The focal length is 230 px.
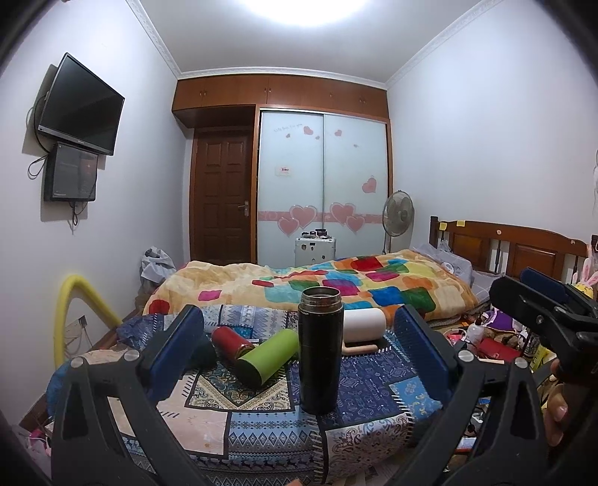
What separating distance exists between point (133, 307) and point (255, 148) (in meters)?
1.906

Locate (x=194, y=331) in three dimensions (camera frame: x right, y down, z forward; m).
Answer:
(-0.052, 0.045, 0.100)

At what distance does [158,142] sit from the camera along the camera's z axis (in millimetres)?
1860

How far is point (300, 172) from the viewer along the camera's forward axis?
233.5 cm

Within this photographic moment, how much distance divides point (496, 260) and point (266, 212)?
2.089 metres

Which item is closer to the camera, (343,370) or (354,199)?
(343,370)

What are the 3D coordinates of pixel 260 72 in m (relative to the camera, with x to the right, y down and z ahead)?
(-0.435, -1.899, 2.059)

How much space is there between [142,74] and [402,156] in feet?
8.783

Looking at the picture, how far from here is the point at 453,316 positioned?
2.892 feet

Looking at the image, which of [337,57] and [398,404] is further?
[337,57]

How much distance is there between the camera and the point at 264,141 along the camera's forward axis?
7.389 ft

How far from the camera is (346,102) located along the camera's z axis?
2256 millimetres

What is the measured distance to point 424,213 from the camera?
187.4 cm

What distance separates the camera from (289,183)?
233.8cm

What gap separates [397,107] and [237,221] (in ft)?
7.921

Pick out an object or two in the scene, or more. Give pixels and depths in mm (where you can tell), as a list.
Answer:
- green cup (268,356): 382 mm
- red cup (228,343): 429 mm
- tall black flask (321,348): 278 mm
- patterned cloth (374,389): 342 mm
- yellow foam tube (60,311)

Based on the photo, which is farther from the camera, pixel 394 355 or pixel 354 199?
pixel 354 199

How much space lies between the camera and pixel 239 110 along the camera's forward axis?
7.376 ft
